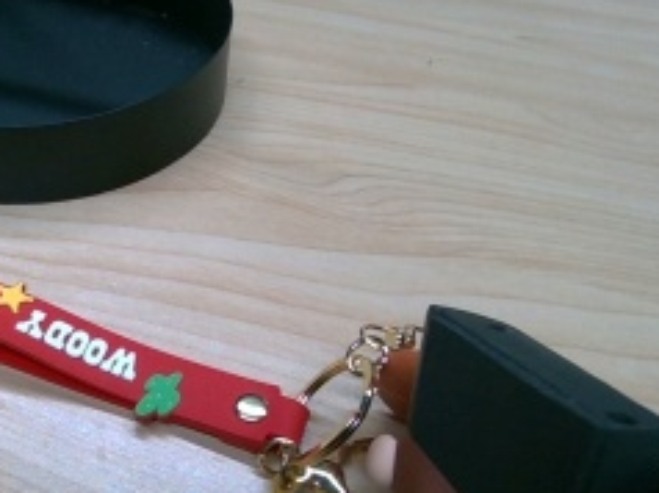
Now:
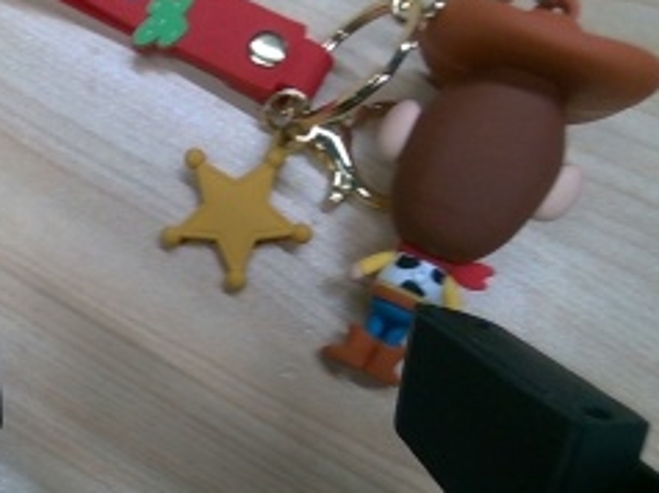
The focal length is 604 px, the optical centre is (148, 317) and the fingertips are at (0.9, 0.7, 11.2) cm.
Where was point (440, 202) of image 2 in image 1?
out of view
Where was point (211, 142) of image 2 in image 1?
out of view
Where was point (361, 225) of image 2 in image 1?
out of view
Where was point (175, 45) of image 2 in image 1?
[172, 413]
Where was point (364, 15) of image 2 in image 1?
[324, 374]
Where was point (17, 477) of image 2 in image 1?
out of view
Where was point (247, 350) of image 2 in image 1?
out of view
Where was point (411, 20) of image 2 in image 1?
[366, 373]
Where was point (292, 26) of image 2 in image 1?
[268, 388]
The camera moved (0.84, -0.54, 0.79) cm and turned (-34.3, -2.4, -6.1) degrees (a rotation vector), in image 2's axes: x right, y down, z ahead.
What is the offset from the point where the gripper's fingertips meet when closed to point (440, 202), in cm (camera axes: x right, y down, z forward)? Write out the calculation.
Match in image 1: out of view, so can't triangulate
Depth by eye ≈ 10.6 cm
Right of the camera = (x − centre x) × depth ÷ focal length = (440 − 148) × 10.6 ÷ 604 = 5.1 cm
Down from the camera = (y − centre y) × depth ÷ focal length = (202 − 317) × 10.6 ÷ 604 = -2.0 cm
From the fingertips = (right, down, depth) − fingertips = (5.1, -2.0, 10.6) − (0.9, 0.7, 11.2) = (4.2, -2.7, -0.6) cm
Between the fingers? no
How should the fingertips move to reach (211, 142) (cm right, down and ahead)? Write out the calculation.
Match in image 1: out of view, so can't triangulate
Depth by eye ≈ 12.8 cm
Right of the camera = (x − centre x) × depth ÷ focal length = (211 − 148) × 12.8 ÷ 604 = 1.3 cm
Down from the camera = (y − centre y) × depth ÷ focal length = (142 − 317) × 12.8 ÷ 604 = -3.7 cm
From the fingertips = (right, down, depth) − fingertips = (1.3, -3.7, 12.8) − (0.9, 0.7, 11.2) = (0.4, -4.4, 1.6) cm
Between the fingers? no
